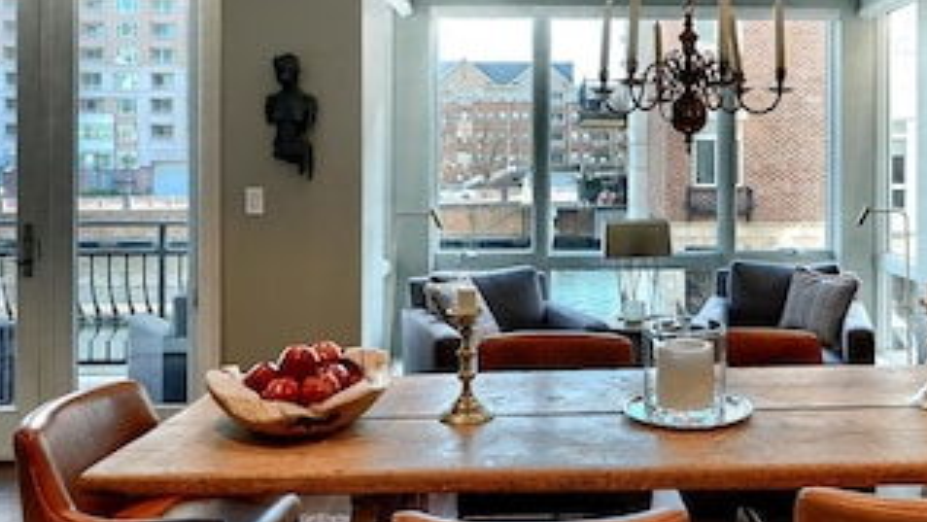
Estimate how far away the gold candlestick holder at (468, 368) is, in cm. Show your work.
Opposite edges: (476, 314), (462, 426)
Real size ≈ 28.2 cm
Size in the image = √((476 - 462)² + (426 - 314)²) = 113 px
Focal length ≈ 850 px
Depth = focal length · real size / size in the image = 850 · 28.2 / 113 = 212.1 cm
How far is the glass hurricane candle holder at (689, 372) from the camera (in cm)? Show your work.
Opposite edges: (683, 321), (683, 424)
Real size ≈ 24.9 cm
Size in the image = 424 - 321 = 103 px
Depth = focal length · real size / size in the image = 850 · 24.9 / 103 = 205.5 cm
